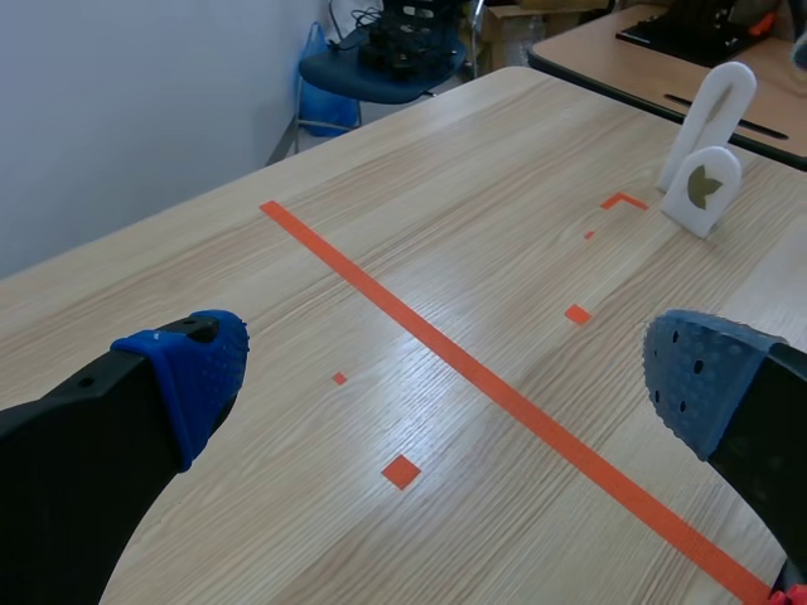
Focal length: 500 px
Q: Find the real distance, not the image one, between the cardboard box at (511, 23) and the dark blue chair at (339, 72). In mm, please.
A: 978
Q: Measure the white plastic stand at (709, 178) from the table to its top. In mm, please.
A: 81
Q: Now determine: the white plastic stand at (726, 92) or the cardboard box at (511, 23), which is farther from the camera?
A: cardboard box
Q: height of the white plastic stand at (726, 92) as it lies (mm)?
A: 140
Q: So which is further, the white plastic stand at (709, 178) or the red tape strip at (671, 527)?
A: white plastic stand
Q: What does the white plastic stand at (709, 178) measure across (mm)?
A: 63
